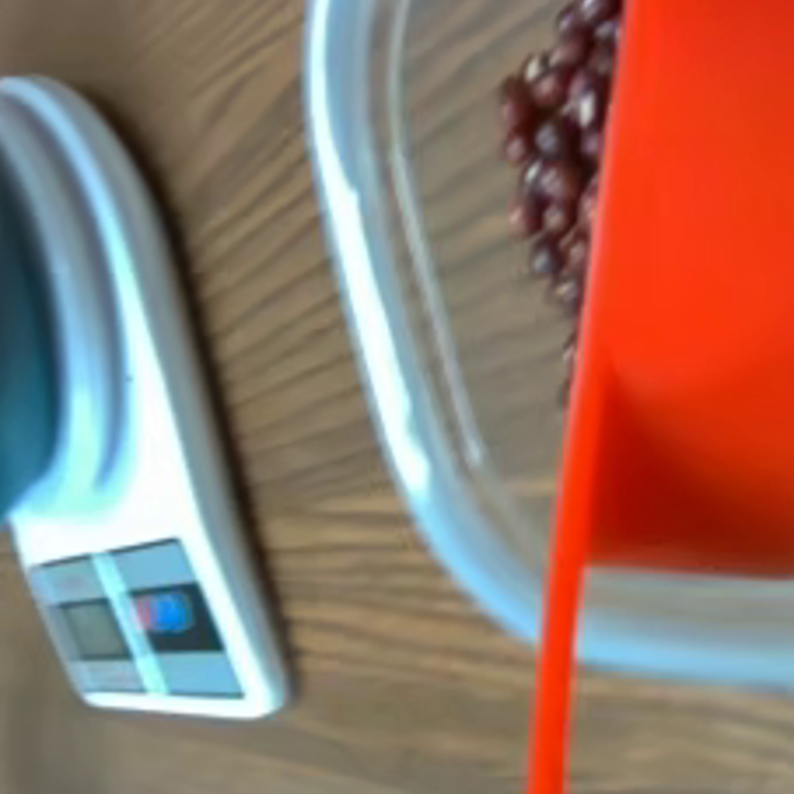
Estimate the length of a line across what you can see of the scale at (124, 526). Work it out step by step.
True size ≈ 21.1 cm
Edge pixels: (3, 82), (182, 712)
Size in pixels = √((182 - 3)² + (712 - 82)²) = 655 px
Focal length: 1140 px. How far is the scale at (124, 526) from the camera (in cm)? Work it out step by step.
Distance from the camera = focal length · true size / size in pixels = 1140 · 21.1 / 655 = 36.7 cm
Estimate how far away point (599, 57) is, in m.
0.167
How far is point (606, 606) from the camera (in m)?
0.152
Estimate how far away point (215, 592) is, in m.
0.347
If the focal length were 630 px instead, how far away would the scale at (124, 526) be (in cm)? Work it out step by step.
Distance from the camera = focal length · true size / size in pixels = 630 · 21.1 / 655 = 20.3 cm
